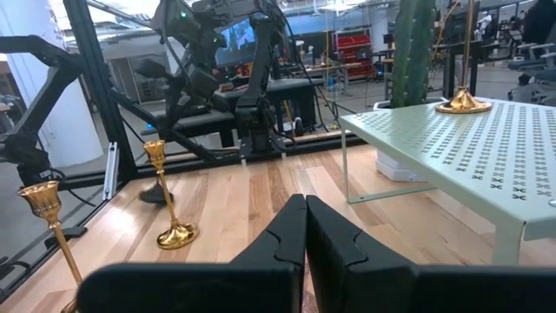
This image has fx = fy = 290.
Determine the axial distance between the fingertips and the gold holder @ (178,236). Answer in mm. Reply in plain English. The approach-axis offset between the TCP and the gold holder @ (178,236) is 275mm.
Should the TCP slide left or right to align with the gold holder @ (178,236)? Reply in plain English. To reach the gold holder @ (178,236), the hand has to go left.
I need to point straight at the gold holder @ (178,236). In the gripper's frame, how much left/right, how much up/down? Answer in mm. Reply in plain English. Aligning the claw with the gold holder @ (178,236) in the tool frame takes 167mm left and 211mm down.
